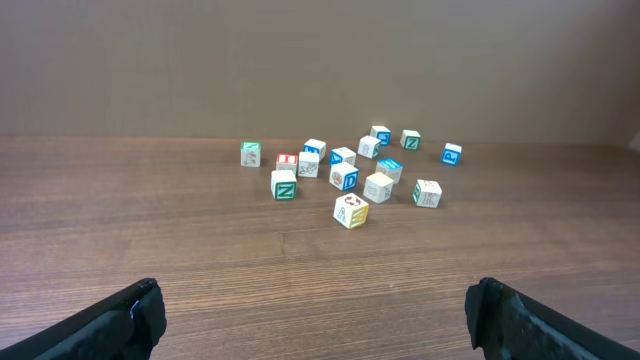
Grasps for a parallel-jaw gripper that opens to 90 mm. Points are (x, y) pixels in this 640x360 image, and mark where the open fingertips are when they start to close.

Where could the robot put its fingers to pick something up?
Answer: [[323, 176], [362, 186]]

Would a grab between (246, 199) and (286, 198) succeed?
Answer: No

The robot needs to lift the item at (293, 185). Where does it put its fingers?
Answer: [[264, 190], [301, 190]]

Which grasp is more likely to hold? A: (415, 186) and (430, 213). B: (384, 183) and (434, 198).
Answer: A

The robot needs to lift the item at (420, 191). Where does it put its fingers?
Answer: [[407, 197], [441, 201]]

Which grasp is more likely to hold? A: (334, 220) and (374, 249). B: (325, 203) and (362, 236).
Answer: B

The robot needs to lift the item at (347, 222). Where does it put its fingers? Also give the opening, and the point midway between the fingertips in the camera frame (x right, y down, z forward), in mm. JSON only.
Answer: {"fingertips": [[333, 204], [370, 230]], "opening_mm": 66, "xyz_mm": [39, 46, 418]}

